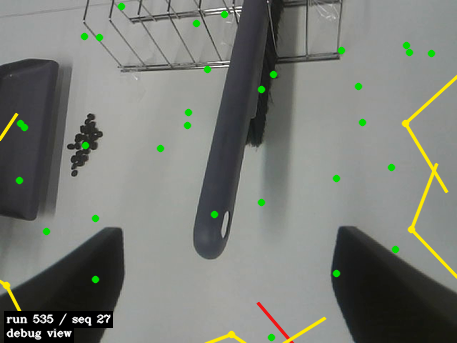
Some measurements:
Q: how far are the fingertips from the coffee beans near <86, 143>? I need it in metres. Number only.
0.425
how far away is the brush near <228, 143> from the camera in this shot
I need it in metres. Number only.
0.308
